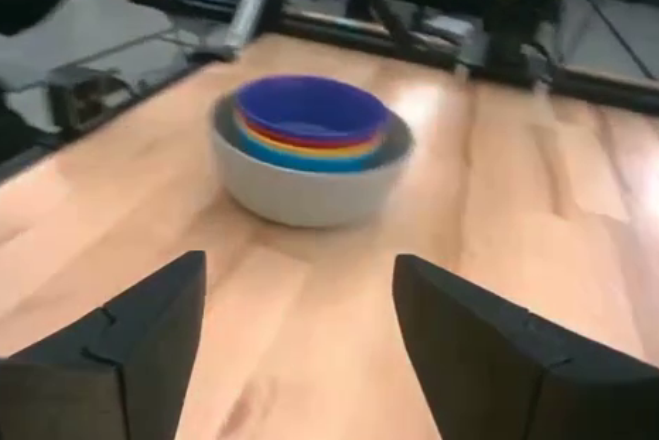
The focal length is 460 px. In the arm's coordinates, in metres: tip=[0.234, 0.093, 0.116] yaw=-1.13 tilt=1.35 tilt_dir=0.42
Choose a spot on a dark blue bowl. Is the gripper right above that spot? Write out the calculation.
Dark blue bowl: at (311, 106)
Where the gripper would land: below the image
Error right in the image ≈ 0.035 m
Error up in the image ≈ 0.288 m
Image right, in the arm's axes = (cos(yaw), sin(yaw)) = (cos(-1.13), sin(-1.13)) = (0.427, -0.904)
Image up, in the arm's axes = (-sin(yaw), cos(yaw)) = (0.904, 0.427)
Move = error right × image right + error up × image up = 0.035 × (0.427, -0.904) + 0.288 × (0.904, 0.427) = (0.275, 0.091) m
Target = tip + move = (0.234, 0.093) + (0.275, 0.091) = (0.509, 0.184) m
Distance to move = √(0.275² + 0.091²) = 0.290 m
Lined up (within 0.02 m)? 0.290 ≥ 0.02, so no
